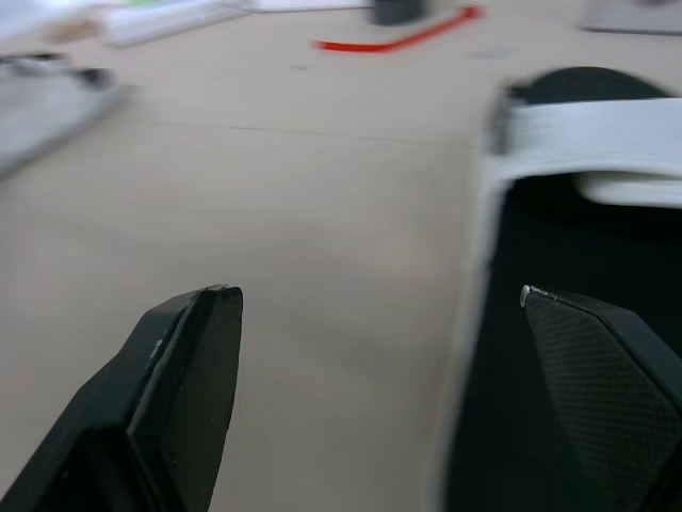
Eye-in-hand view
viewer distance to the surface at (619, 324)	7.0 cm
Euclidean the surface at (440, 436)–the surface at (612, 422)	5.4 cm
the surface at (638, 497) depth value	6.1 cm
